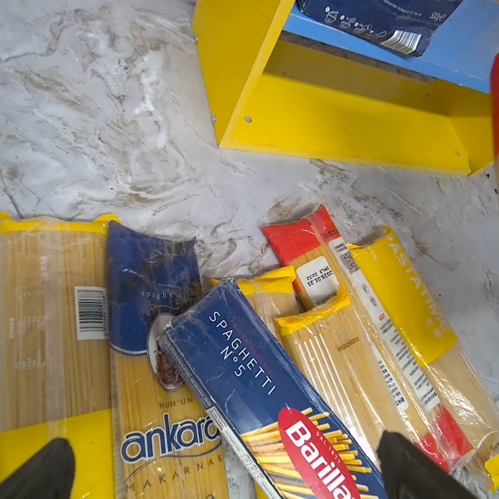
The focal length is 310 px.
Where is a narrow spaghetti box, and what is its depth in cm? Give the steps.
Pixel: (299, 451)
Opposite edges: (241, 460), (322, 399)
Span in pixels = sqrt((322 - 241)^2 + (460 - 399)^2) = 101 px
Real span ≈ 7.5 cm
Distance from the camera = focal length * real span / span in pixels = 310 * 7.5 / 101 = 23.0 cm
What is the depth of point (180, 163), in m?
0.338
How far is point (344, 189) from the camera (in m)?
0.424
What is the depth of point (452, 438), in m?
0.308
